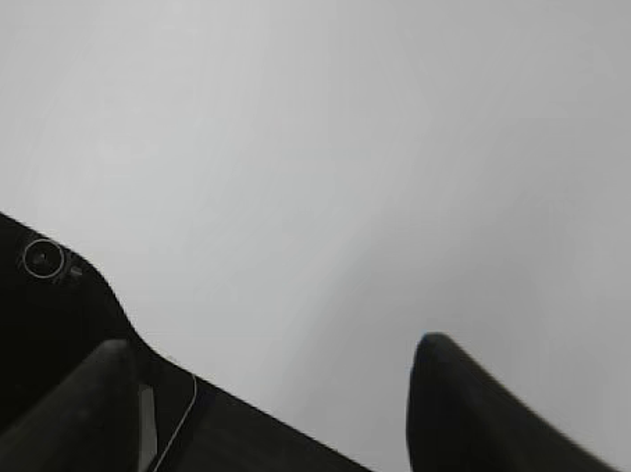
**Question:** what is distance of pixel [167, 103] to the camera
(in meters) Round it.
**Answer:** I'd estimate 0.31 m.

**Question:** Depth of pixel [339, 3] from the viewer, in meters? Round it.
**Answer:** About 0.32 m from the camera.

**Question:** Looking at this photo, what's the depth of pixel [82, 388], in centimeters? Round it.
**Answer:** Roughly 10 cm.

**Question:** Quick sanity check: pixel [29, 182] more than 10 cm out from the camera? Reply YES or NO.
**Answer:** YES

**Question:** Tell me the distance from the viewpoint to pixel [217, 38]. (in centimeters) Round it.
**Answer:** About 31 cm from the camera.

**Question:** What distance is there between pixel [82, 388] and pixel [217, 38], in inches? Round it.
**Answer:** They're about 10 in apart.

